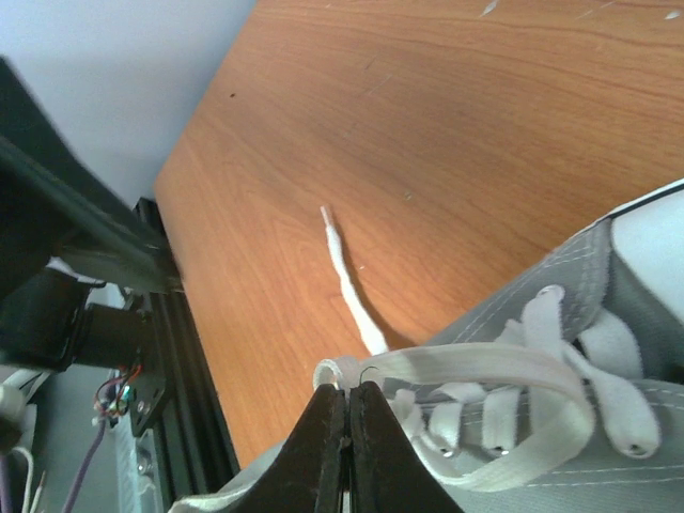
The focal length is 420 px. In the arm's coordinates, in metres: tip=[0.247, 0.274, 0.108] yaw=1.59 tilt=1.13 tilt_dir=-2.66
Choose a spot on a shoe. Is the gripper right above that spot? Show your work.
Shoe: pixel (557, 416)
Going straight down, the gripper lands at: (442, 421)
Offset right in the image ≈ 0.031 m
Offset up in the image ≈ -0.001 m
Image right, in the arm's axes = (cos(yaw), sin(yaw)) = (cos(1.59), sin(1.59)) = (-0.019, 1.000)
Image up, in the arm's axes = (-sin(yaw), cos(yaw)) = (-1.000, -0.019)
Move = offset right × image right + offset up × image up = 0.031 × (-0.019, 1.000) + (-0.001) × (-1.000, -0.019) = (0.000, 0.031) m
New position = tip + move = (0.247, 0.274) + (0.000, 0.031) = (0.247, 0.305) m
Length of the move = √(0.000² + 0.031²) = 0.031 m
Lined up (within 0.02 m)? 0.031 ≥ 0.02, so no
